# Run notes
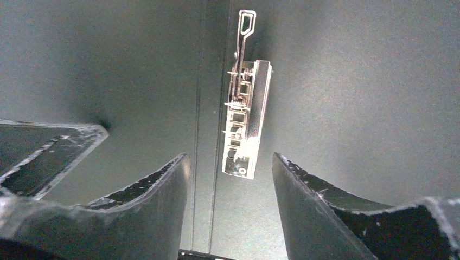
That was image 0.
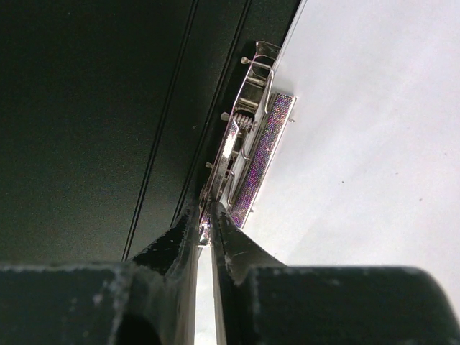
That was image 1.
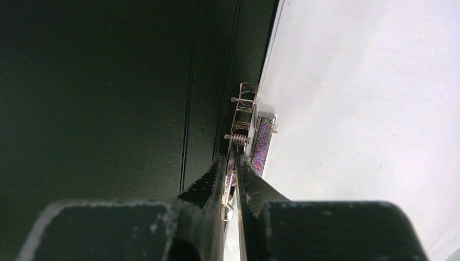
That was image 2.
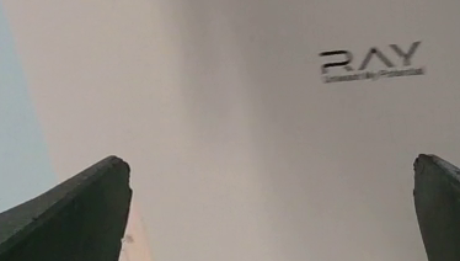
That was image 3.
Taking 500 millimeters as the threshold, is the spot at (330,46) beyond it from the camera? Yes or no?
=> No.
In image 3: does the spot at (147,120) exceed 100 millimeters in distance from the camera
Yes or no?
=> Yes.
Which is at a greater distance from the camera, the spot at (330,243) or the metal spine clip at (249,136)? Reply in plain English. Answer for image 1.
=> Seen from the camera, of the spot at (330,243) and the metal spine clip at (249,136) the further one is the spot at (330,243).
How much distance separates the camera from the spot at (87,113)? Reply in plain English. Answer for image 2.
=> The spot at (87,113) lies at roughly 153 millimeters from the camera.
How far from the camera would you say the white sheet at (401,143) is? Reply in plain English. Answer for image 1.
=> The white sheet at (401,143) is at a depth of 154 millimeters.
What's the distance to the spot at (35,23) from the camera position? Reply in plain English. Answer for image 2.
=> The camera sees the spot at (35,23) at a depth of 128 millimeters.
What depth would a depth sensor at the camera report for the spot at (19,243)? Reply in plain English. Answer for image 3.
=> The distance between the lens and the spot at (19,243) is 90 millimeters.
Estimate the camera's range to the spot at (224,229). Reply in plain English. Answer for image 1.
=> The spot at (224,229) is at a depth of 105 millimeters.
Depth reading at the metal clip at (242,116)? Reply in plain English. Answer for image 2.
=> From where the picture was taken, the metal clip at (242,116) is about 153 millimeters away.
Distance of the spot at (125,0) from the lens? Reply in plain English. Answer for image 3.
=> The distance from the camera to the spot at (125,0) is 268 millimeters.
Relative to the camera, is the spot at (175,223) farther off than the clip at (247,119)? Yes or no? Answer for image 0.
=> No.
